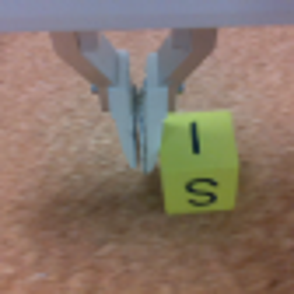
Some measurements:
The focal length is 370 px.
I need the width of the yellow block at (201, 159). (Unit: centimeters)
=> 3.2cm
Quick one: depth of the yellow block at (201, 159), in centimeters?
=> 16.0cm
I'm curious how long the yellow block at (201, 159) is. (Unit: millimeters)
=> 47mm
